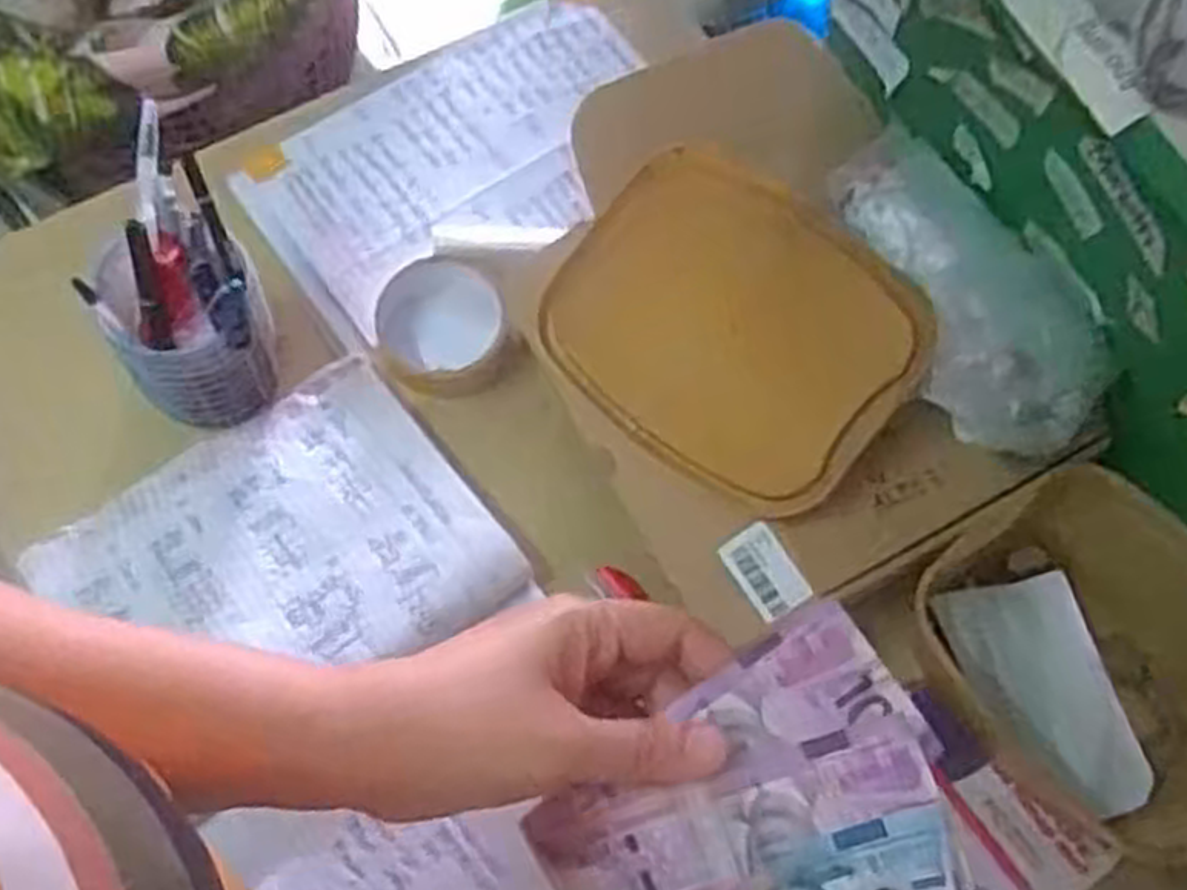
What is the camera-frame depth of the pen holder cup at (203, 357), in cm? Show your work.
Edges: (76, 291), (262, 291)
Actual size parallel to the image plane ≈ 10.8 cm
Size in pixels = 262 - 76 = 186 px
Focal length ≈ 1190 px
Distance from the camera = focal length * actual size / size in pixels = 1190 * 10.8 / 186 = 69.1 cm
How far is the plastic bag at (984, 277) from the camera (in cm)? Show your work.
Edges: (843, 167), (1085, 430)
Actual size parallel to the image plane ≈ 19.5 cm
Size in pixels = sqrt((1085 - 843)^2 + (430 - 167)^2) = 357 px
Distance from the camera = focal length * actual size / size in pixels = 1190 * 19.5 / 357 = 65.0 cm
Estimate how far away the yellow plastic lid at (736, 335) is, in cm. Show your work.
Edges: (591, 222), (872, 443)
Actual size parallel to the image plane ≈ 19.9 cm
Size in pixels = sqrt((872 - 591)^2 + (443 - 222)^2) = 357 px
Distance from the camera = focal length * actual size / size in pixels = 1190 * 19.9 / 357 = 66.3 cm
